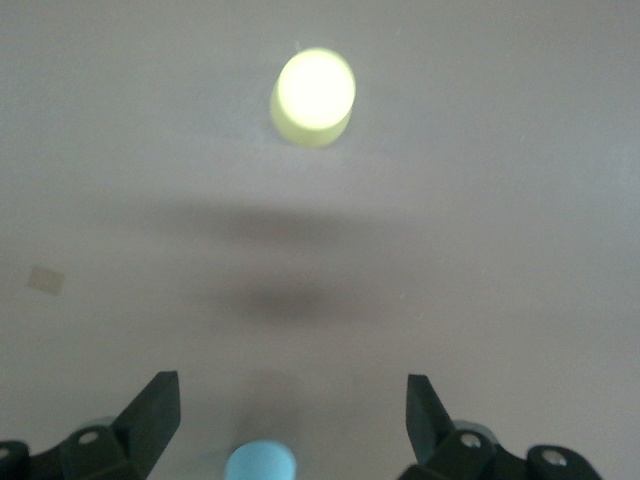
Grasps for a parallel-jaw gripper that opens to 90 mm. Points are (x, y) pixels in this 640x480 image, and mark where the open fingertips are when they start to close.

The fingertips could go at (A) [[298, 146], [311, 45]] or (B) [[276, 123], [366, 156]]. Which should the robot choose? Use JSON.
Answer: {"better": "A", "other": "slips"}

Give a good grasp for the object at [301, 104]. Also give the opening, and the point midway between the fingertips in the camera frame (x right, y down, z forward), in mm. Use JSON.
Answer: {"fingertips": [[265, 81], [356, 122]], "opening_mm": 80, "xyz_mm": [-8, -113, 312]}

